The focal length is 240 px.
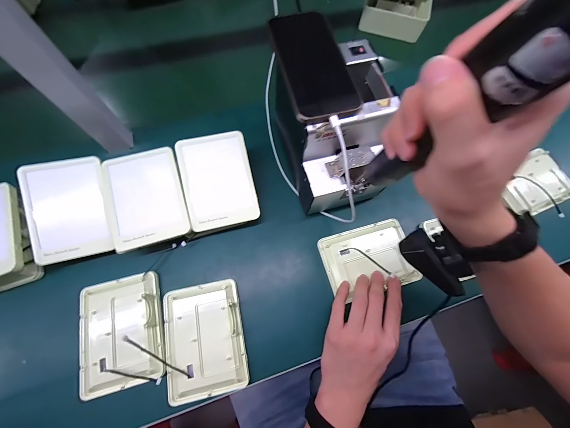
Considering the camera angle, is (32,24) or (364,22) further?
(364,22)

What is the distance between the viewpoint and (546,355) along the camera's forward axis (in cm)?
25.2

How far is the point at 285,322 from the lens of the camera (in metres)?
0.34

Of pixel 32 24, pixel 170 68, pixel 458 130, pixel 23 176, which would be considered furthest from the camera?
pixel 170 68

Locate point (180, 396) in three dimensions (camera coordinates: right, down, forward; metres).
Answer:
(-0.127, 0.221, 0.294)

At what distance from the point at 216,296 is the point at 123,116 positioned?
36.6 cm

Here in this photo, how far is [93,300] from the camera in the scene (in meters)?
0.33

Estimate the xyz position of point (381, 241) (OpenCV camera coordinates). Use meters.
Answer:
(0.147, 0.041, 0.367)

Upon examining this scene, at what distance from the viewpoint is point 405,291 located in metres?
0.35

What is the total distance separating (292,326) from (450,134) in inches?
11.57

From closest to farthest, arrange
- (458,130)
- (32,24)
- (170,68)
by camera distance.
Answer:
(458,130) < (32,24) < (170,68)

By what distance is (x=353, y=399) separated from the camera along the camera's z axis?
29.8 cm

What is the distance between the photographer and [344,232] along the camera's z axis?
14.83 inches

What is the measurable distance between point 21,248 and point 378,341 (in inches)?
18.80

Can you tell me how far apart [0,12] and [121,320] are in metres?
0.36

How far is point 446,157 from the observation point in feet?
0.48

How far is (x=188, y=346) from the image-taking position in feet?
1.02

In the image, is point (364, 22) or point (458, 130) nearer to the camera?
point (458, 130)

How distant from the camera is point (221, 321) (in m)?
0.32

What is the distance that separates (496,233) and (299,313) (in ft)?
0.80

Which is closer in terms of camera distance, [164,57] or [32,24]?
[32,24]

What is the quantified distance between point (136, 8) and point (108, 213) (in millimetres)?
563

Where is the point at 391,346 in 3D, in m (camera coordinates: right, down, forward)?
(0.129, 0.159, 0.292)
